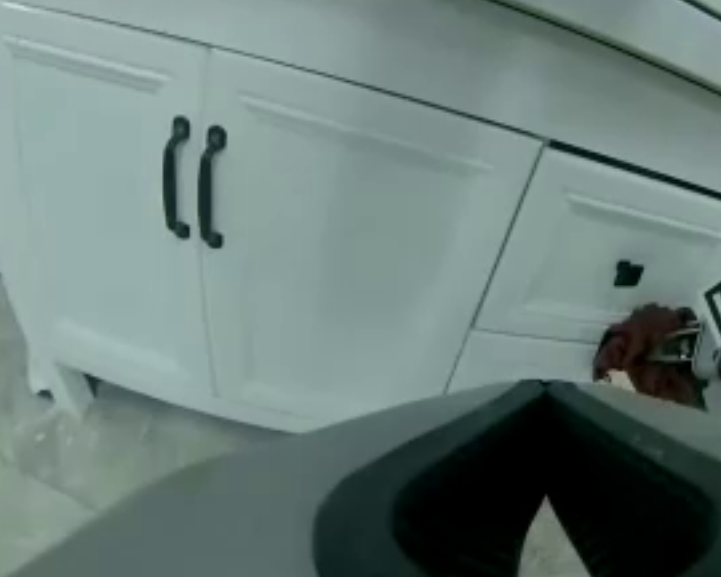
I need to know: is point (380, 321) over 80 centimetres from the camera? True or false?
False.
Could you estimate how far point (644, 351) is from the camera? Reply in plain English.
Close to 39.2 centimetres.
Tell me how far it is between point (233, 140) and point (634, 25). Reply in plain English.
roughly 32.7 centimetres
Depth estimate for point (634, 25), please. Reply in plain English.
Depth: 18.4 centimetres.
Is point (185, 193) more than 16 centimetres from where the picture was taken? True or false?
True.
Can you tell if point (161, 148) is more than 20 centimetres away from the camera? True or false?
True.
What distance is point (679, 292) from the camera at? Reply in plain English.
36.7 centimetres from the camera.
